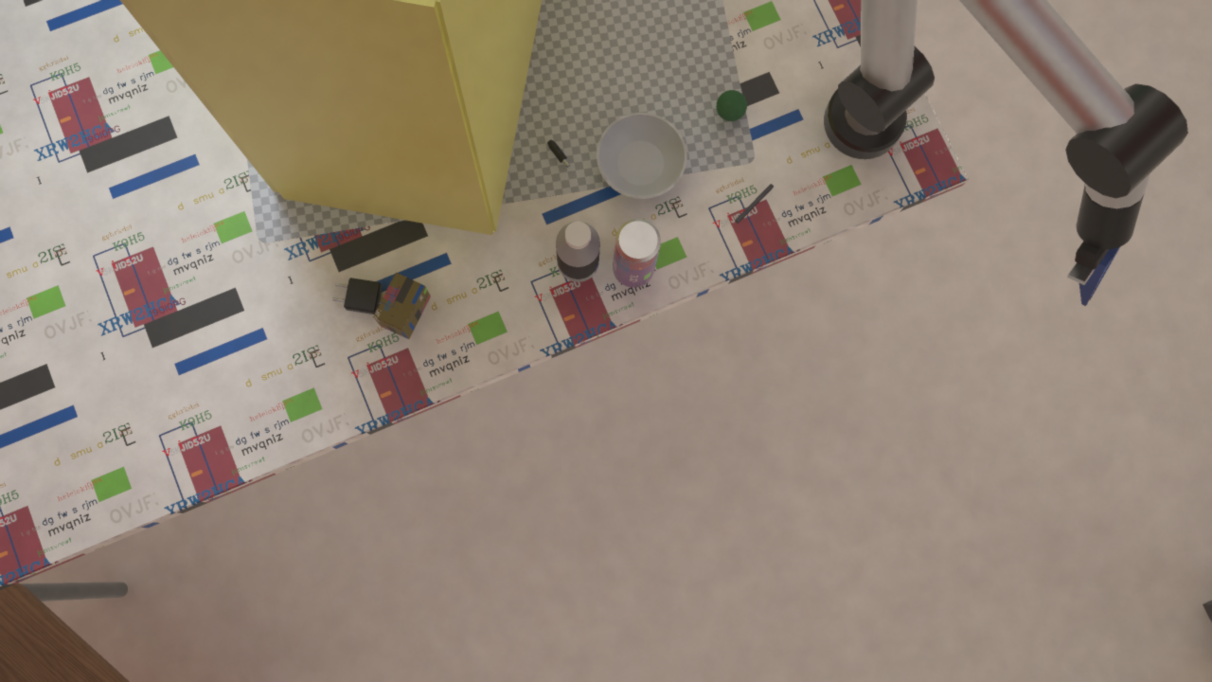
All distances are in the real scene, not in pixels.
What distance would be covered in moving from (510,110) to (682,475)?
996 mm

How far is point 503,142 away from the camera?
4.829 ft

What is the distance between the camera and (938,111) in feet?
8.00

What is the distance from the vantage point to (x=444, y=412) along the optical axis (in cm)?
230.6

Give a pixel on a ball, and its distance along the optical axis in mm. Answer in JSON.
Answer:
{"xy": [731, 105], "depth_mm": 1557}

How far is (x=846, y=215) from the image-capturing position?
1.57 meters

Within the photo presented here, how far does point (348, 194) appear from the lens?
1488 mm

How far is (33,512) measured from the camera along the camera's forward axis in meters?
1.48

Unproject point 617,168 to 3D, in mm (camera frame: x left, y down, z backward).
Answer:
(-15, -222, -1574)

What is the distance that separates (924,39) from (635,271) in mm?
1284

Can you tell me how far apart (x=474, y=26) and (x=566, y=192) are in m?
0.47

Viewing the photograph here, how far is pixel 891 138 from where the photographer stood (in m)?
1.56

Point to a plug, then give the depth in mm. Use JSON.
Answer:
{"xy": [361, 296], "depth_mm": 1522}

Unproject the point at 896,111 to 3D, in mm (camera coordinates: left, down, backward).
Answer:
(-343, -271, -1447)

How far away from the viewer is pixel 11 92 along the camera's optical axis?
1.58 m

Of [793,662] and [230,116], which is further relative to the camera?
[793,662]

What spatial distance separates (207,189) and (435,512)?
0.89 m

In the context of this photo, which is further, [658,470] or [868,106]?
[658,470]

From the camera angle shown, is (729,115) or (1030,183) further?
(1030,183)
